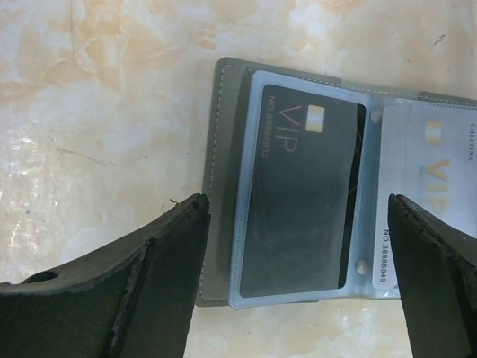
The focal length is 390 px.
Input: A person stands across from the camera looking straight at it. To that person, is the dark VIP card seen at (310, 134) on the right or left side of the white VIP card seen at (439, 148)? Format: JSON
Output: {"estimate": "right"}
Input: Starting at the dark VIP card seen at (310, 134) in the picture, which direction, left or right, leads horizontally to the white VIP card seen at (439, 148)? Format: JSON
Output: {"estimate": "right"}
